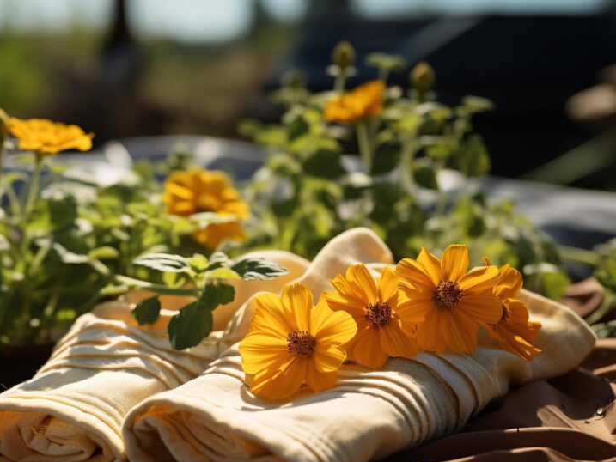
the yellow flower at 294,343 - width:
60 mm
the flower cluster tip-to-tip length:
156 mm
